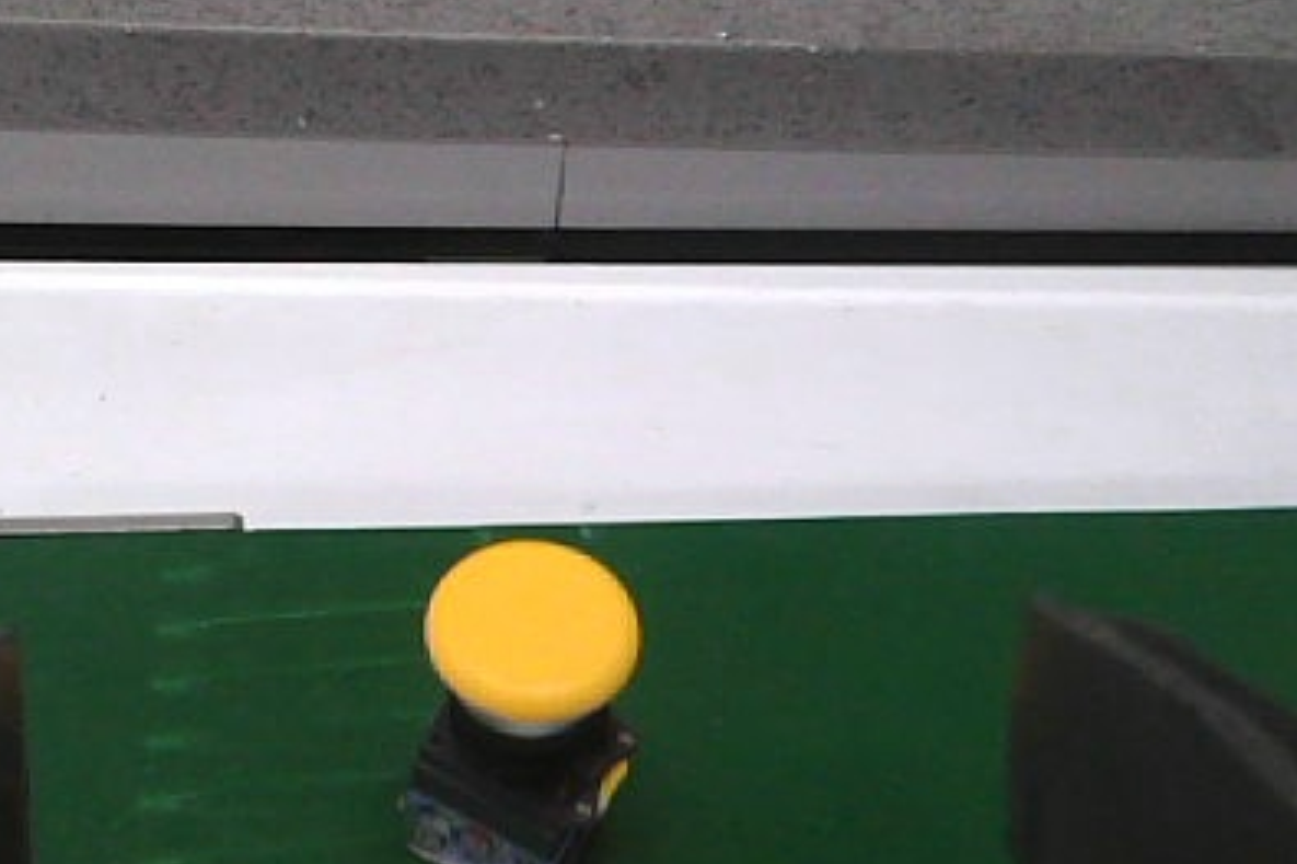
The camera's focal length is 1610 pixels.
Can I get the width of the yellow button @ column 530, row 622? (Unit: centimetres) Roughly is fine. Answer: 4 centimetres.
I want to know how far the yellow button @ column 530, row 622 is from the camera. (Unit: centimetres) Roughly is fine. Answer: 28 centimetres.
